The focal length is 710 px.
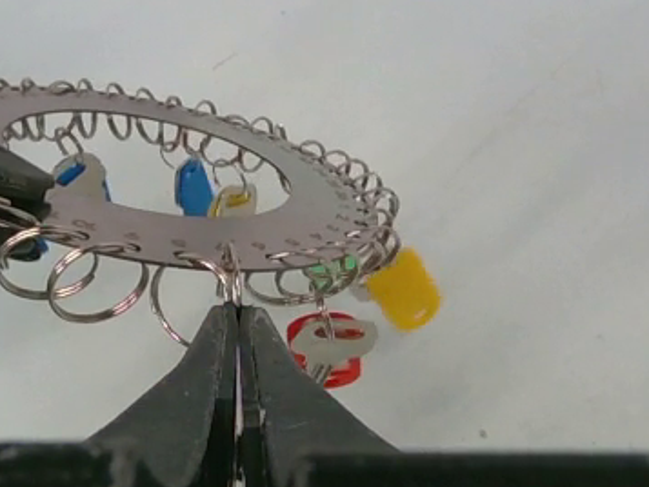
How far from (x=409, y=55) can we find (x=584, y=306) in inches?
9.07

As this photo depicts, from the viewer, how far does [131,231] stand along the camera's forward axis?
0.167 meters

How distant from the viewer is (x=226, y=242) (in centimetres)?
17.6

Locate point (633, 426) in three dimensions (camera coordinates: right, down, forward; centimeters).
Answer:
(15.8, 9.4, 38.4)

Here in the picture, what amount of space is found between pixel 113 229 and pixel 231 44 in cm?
43.3

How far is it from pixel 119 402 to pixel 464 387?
0.198m

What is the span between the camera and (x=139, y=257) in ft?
0.521

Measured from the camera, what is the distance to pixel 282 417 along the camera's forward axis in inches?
3.47

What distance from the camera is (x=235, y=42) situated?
569mm

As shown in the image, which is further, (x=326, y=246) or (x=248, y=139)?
(x=248, y=139)

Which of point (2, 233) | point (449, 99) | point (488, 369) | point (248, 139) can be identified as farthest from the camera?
point (449, 99)

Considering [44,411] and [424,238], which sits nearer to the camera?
[44,411]

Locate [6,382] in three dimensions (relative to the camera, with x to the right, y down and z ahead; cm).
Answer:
(-19.7, 8.6, 42.1)

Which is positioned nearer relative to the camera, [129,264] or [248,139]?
[248,139]

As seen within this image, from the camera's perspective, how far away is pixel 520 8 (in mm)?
560

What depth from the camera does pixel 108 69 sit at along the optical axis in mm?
564

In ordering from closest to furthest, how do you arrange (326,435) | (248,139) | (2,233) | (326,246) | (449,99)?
(326,435), (2,233), (326,246), (248,139), (449,99)

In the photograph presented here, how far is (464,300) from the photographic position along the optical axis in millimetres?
430

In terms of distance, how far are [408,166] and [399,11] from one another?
0.155 m

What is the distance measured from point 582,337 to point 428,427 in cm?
10.2

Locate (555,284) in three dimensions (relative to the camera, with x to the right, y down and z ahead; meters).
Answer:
(0.133, 0.024, 0.432)

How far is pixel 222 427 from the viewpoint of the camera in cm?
8.5

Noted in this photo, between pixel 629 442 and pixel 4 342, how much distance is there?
366 millimetres
